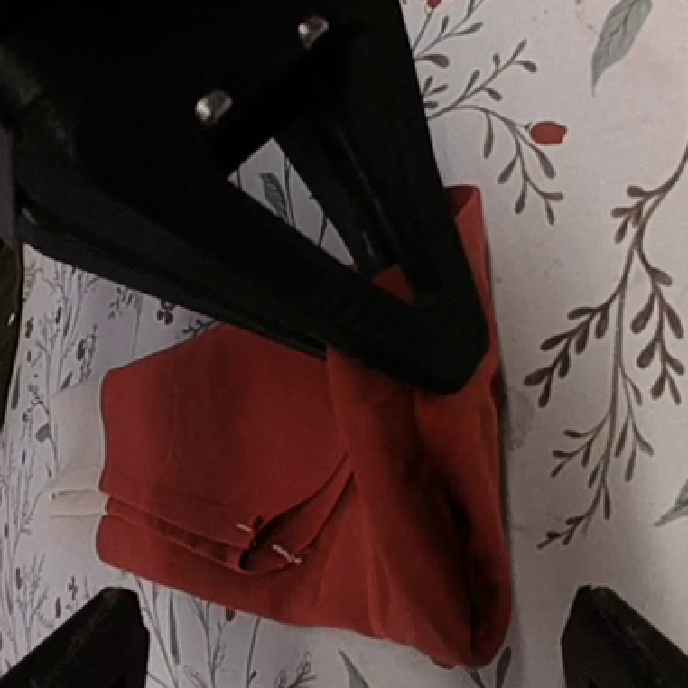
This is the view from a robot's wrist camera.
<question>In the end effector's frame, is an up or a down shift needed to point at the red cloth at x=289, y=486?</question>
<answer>Down.</answer>
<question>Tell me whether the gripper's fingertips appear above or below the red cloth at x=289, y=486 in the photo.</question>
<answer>Below.</answer>
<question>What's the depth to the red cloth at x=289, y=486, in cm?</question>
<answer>16.9 centimeters.</answer>
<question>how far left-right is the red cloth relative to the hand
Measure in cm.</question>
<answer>Left 1.9 centimeters.</answer>
